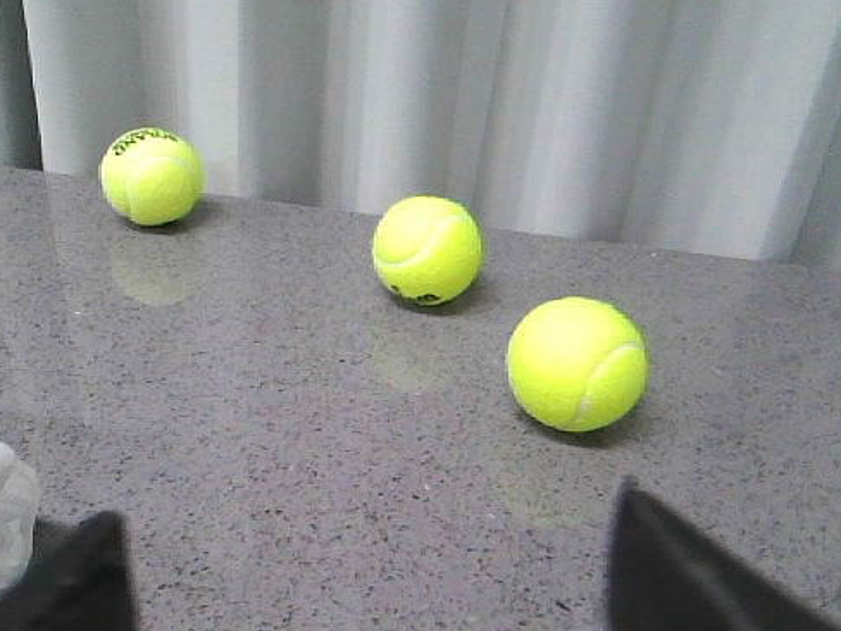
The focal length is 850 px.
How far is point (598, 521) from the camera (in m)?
0.375
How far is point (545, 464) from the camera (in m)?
0.405
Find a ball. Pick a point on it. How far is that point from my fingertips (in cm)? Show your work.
Where the fingertips would meet: pixel (376, 563), depth ≈ 11.7 cm
Ball: pixel (576, 357), depth ≈ 39.7 cm
Ahead = object depth − fingertip depth = 39.7 − 11.7 = 28.0 cm
Right of the fingertips ≈ 10.0 cm
Down from the fingertips ≈ -1.9 cm
Total distance = √(ahead² + right² + down²) = √(28.0² + 10.0² + (-1.9)²) = 29.8 cm
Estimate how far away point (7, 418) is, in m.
0.412
